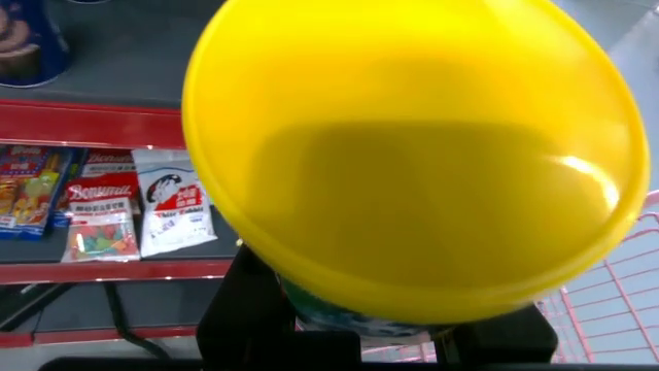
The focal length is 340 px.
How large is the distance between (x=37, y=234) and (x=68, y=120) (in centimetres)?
43.1

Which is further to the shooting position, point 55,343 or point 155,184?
point 55,343

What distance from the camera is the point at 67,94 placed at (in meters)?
0.297

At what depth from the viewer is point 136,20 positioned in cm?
36.6

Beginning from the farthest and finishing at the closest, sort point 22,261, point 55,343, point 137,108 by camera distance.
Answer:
point 55,343 > point 22,261 > point 137,108

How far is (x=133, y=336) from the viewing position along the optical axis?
0.920 m

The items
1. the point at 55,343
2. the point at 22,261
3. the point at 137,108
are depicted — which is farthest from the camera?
the point at 55,343

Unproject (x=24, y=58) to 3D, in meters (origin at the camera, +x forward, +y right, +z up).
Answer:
(0.279, -0.249, 0.106)

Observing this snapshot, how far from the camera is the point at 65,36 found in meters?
0.328

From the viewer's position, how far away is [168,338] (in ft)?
3.210

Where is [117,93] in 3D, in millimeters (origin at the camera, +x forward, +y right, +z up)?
(305, -189, 85)

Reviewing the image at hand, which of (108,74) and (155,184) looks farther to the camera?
(155,184)

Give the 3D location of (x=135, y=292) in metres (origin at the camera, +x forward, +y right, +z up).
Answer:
(0.969, -0.547, -0.301)

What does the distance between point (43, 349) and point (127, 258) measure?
56.0 centimetres

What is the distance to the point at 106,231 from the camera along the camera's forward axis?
0.626 metres

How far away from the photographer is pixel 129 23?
1.180 feet

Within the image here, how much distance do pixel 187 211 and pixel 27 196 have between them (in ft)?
0.946

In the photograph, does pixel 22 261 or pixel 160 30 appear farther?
pixel 22 261

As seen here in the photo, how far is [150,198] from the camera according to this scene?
65.1cm

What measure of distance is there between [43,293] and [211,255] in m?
0.611

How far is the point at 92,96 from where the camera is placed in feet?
0.990

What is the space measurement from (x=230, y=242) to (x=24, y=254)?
1.157 ft
